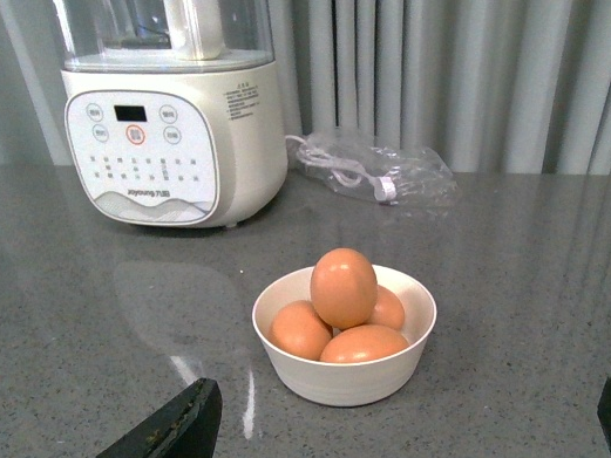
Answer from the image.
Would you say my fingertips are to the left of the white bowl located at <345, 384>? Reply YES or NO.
NO.
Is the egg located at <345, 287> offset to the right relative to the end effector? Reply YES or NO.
NO.
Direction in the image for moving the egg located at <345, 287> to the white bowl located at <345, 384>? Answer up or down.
down
